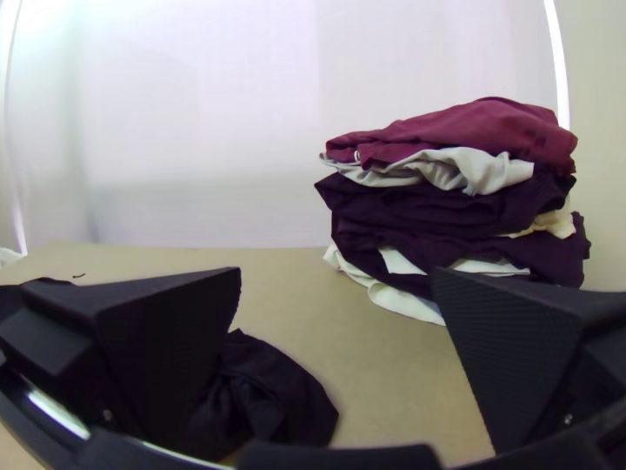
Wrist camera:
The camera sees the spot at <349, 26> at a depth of 52 cm.
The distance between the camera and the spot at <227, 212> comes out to 68 cm.
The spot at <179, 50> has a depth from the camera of 57 cm.
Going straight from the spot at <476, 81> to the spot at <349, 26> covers 31 cm.
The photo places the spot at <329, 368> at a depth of 27 cm.
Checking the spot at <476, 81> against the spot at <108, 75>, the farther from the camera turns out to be the spot at <108, 75>.
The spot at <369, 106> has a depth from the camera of 57 cm.
